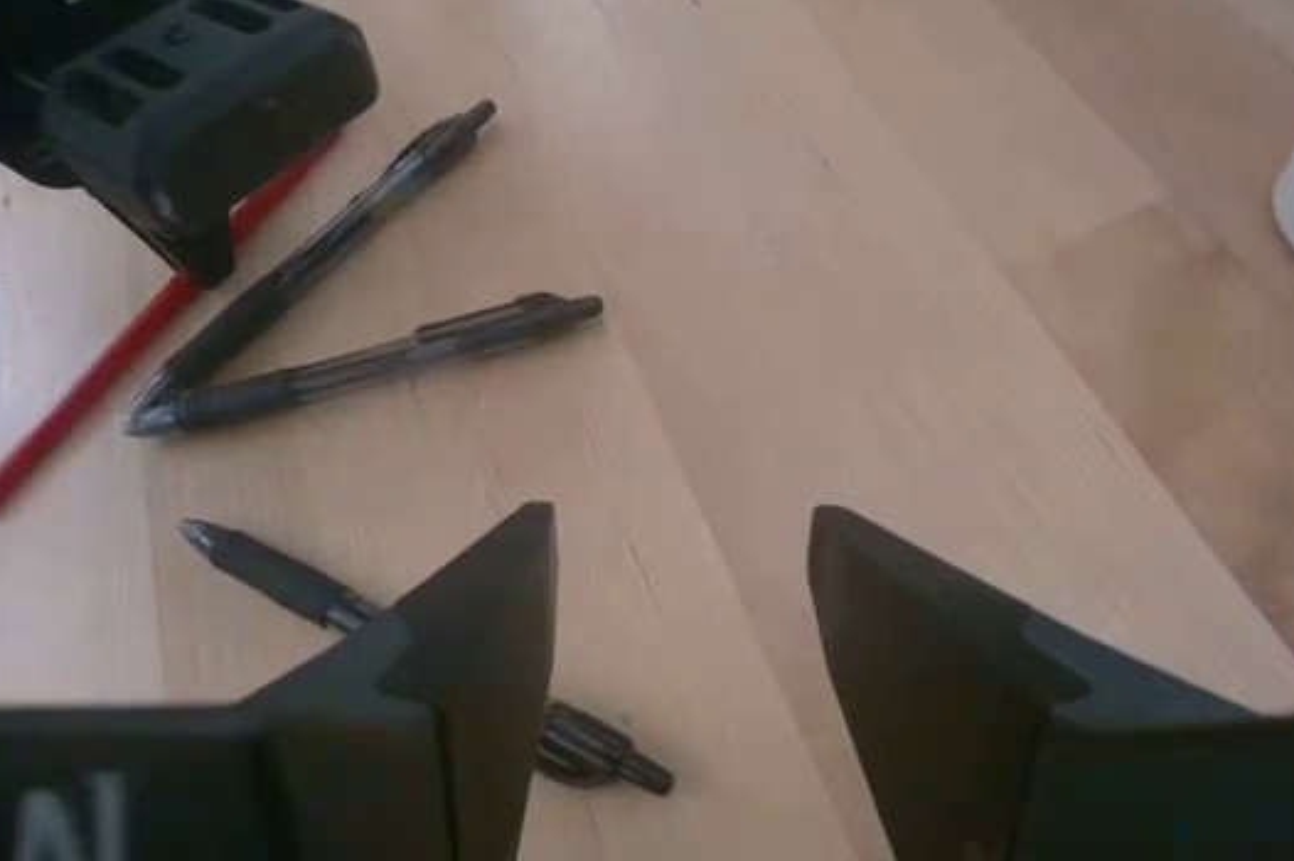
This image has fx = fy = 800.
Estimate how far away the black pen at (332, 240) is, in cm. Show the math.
True size ≈ 14.0 cm
Edge pixels: (138, 410), (490, 103)
Size in pixels = √((490 - 138)² + (410 - 103)²) = 467 px
Depth = focal length · true size / size in pixels = 800 · 14.0 / 467 = 24.0 cm
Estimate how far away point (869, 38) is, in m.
0.24
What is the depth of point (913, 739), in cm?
7.9
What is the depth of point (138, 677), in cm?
19.9
